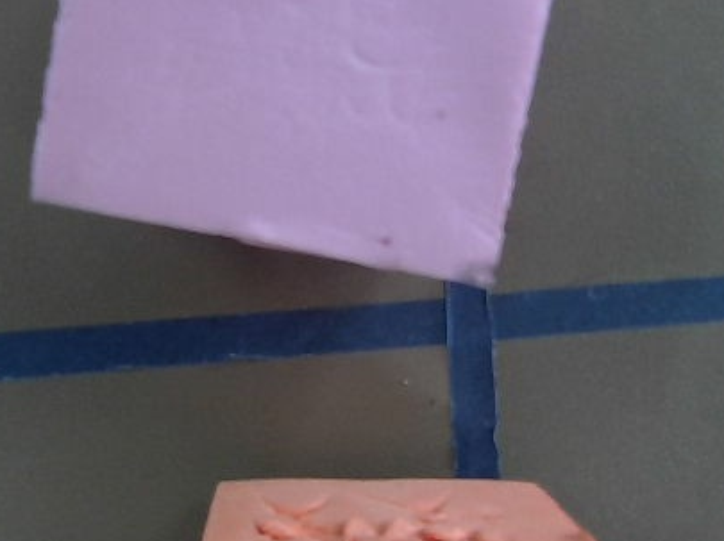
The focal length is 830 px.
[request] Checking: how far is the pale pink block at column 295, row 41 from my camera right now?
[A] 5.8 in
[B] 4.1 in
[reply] [B] 4.1 in
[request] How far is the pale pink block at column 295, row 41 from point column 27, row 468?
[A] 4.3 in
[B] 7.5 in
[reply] [A] 4.3 in
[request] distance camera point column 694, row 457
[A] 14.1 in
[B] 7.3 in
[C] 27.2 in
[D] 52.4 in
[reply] [B] 7.3 in
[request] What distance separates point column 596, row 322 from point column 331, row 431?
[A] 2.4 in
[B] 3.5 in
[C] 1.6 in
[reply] [A] 2.4 in
